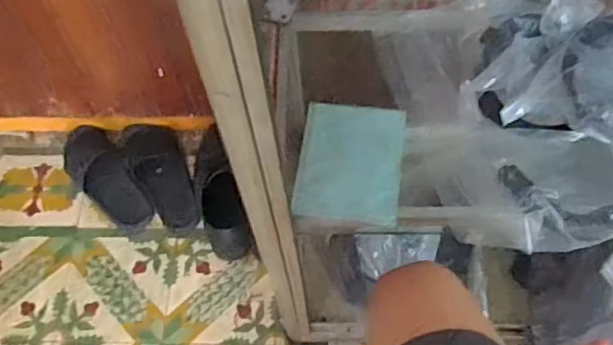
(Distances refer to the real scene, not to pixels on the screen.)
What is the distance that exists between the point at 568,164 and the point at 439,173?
5.59 inches

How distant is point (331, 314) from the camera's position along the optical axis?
99.7cm

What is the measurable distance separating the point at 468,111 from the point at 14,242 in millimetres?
905

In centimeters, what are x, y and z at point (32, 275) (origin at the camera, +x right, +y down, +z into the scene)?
(-50.7, 19.1, 112.1)

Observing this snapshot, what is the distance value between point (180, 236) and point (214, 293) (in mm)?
133

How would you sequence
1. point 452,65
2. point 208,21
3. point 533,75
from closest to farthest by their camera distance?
point 208,21
point 533,75
point 452,65

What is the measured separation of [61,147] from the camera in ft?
4.108

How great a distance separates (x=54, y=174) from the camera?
1.216 meters

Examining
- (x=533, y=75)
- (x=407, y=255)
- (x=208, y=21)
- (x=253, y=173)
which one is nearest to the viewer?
(x=208, y=21)

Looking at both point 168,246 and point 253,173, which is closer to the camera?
point 253,173

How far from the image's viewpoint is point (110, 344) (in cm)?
106.3

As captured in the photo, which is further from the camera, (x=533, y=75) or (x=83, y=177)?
(x=83, y=177)

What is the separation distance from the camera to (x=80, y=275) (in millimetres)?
1127

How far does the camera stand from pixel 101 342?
3.496 ft

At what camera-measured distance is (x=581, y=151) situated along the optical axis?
0.659m

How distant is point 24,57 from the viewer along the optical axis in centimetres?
105.4

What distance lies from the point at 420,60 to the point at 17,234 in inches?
33.78

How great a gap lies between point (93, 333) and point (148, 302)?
0.352 feet

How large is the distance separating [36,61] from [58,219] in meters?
0.308

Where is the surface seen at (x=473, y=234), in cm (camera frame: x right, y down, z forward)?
(18.0, 6.7, 65.4)

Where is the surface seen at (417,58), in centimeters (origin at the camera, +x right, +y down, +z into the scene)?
(13.6, -14.0, 74.4)

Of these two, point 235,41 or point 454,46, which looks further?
point 454,46

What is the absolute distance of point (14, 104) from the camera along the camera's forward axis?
1.153m
